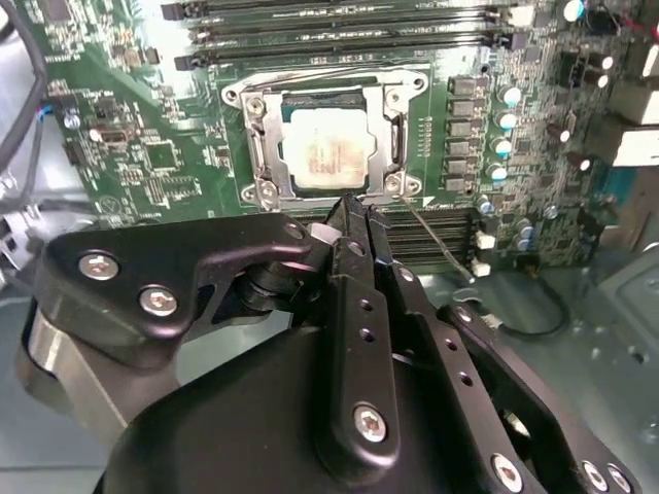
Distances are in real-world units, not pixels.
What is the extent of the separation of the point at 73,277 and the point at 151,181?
7.23 inches

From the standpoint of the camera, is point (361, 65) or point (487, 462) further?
point (361, 65)

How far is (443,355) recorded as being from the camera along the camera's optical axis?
8.6 centimetres

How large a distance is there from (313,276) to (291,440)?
0.054 m

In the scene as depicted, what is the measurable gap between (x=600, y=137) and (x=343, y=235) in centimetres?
15.7

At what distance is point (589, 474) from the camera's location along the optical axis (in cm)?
7.6

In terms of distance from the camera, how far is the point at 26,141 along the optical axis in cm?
23.5

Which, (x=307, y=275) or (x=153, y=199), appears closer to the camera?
(x=307, y=275)

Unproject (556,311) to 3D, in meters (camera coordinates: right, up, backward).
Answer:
(0.129, -0.037, -0.229)

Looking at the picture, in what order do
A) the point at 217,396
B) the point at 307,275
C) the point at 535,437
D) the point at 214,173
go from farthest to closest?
the point at 214,173, the point at 307,275, the point at 535,437, the point at 217,396

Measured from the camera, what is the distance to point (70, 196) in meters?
0.254

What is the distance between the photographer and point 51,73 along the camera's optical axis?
0.661 feet

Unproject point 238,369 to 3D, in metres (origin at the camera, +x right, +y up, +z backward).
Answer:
(-0.015, -0.021, -0.069)

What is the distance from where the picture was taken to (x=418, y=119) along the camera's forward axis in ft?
0.692

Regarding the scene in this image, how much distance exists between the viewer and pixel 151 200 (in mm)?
240

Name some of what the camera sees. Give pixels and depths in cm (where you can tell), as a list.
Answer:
- thin wire lever (437,241)
- motherboard (133,155): 22.5 cm
- cpu cover (270,144): 21.3 cm

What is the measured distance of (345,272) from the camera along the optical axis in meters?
0.105

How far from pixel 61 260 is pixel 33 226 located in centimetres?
25.6
